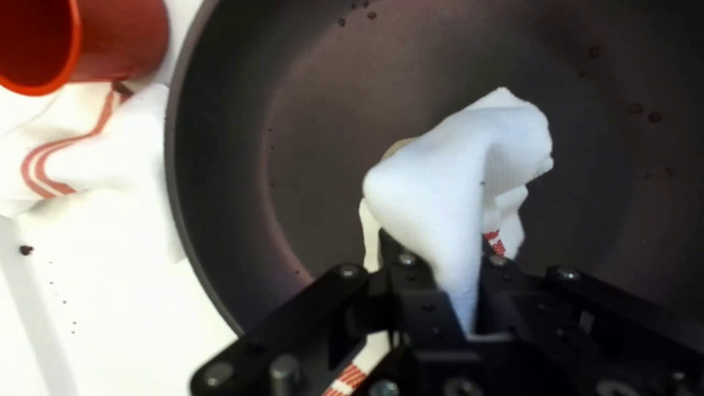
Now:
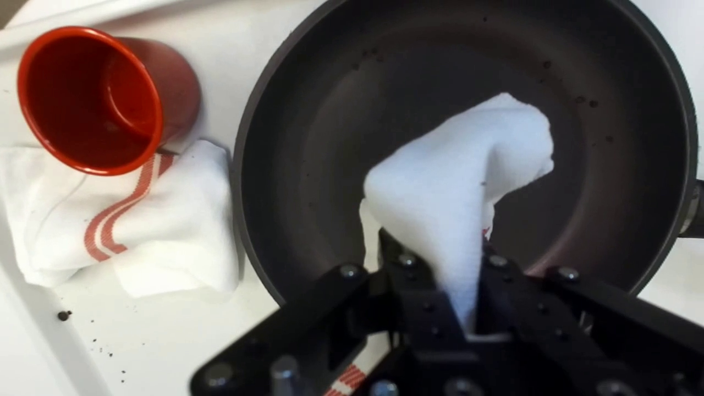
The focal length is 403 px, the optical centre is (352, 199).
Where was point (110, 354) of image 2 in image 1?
[64, 301]
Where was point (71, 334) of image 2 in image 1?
[30, 272]
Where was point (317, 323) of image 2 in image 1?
on the gripper
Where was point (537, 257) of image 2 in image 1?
hidden
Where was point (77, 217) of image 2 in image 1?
[22, 144]
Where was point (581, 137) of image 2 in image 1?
[627, 161]
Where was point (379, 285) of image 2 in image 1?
on the gripper
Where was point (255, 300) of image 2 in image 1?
hidden
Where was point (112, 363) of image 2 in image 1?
[65, 312]
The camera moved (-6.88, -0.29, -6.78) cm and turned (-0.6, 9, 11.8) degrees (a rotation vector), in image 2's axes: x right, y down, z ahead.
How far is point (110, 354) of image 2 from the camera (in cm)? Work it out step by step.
Match in image 1: (64, 301)
Lens distortion: small
Corrected for the turn = (64, 301) rotated by (0.6, -9, -11.8) degrees = (-11, 381)
Parallax in x = -11 − 110 = -121 px
Pixels from centre = -11 − 352 = -363 px
Depth = (focal length × move right − pixels from centre × move ahead) ÷ parallax = (403 × (-6.88) − (-363) × (-6.78)) ÷ (-121) = (-2772.64 − 2461.14) ÷ (-121) = -5233.78 ÷ (-121) = 43.3 cm
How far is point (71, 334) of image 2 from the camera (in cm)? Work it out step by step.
Match in image 1: (30, 272)
Lens distortion: small
Corrected for the turn = (30, 272) rotated by (0.6, -9, -11.8) degrees = (-62, 360)
Parallax in x = -62 − 71 = -133 px
Pixels from centre = -62 − 352 = -414 px
Depth = (focal length × move right − pixels from centre × move ahead) ÷ parallax = (403 × (-6.88) − (-414) × (-6.78)) ÷ (-133) = (-2772.64 − 2806.92) ÷ (-133) = -5579.56 ÷ (-133) = 42.0 cm
